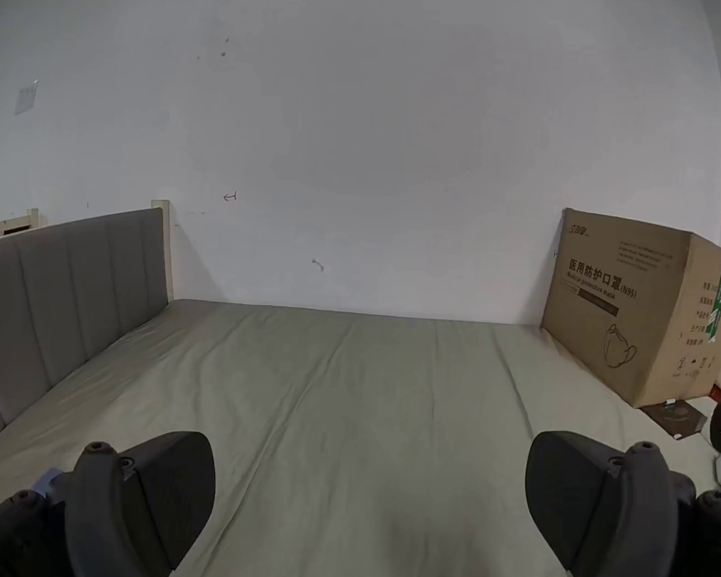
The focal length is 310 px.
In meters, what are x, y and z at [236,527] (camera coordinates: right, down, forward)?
(-0.170, 0.319, 0.321)

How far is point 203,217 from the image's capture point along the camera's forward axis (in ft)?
3.44

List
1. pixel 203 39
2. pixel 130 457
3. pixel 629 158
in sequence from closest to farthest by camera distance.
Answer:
1. pixel 130 457
2. pixel 203 39
3. pixel 629 158

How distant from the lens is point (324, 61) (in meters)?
0.90

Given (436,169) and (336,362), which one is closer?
(336,362)

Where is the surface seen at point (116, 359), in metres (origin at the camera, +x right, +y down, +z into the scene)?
(-0.638, 0.182, 0.648)

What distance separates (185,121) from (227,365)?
35.16 inches

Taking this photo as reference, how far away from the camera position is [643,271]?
0.65m

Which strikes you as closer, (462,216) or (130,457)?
(130,457)

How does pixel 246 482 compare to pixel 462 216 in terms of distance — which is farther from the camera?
pixel 462 216

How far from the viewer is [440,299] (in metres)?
1.15

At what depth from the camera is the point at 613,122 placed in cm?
91.6

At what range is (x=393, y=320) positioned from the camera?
111.0 centimetres

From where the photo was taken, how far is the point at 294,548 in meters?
0.31

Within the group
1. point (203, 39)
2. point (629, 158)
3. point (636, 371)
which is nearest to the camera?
point (636, 371)

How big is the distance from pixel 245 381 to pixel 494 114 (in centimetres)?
115.3

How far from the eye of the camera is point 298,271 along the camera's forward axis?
1111 mm

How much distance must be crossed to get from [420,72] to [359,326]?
907 mm

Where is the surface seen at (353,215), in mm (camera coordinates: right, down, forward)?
(-26, -252, 1056)

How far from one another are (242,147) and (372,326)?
0.77 m

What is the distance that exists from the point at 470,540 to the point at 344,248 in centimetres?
93.2

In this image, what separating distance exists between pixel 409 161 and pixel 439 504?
97.7cm

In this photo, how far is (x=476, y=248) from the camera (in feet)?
3.59
